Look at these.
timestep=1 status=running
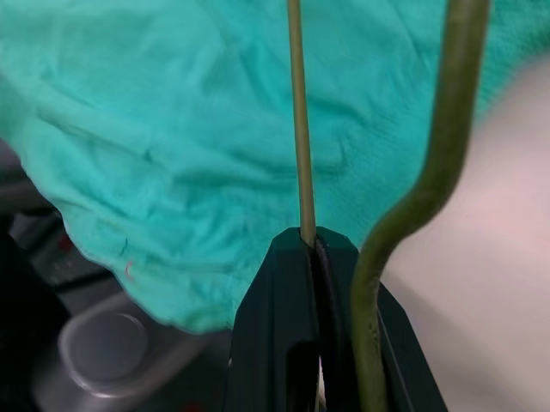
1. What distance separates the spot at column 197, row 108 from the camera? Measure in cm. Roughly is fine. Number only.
16
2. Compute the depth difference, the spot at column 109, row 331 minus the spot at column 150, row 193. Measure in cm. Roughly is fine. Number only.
14
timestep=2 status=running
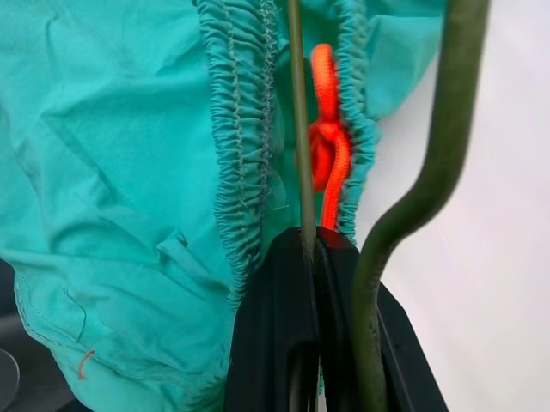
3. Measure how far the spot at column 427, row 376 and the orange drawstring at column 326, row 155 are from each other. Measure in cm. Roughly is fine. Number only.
6
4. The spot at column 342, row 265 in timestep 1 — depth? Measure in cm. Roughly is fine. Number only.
7
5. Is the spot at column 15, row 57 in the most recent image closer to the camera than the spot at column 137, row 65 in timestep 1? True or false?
true
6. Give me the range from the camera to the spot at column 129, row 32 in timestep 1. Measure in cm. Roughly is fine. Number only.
17
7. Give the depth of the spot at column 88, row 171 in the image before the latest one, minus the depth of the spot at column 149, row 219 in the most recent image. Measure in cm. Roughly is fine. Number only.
5
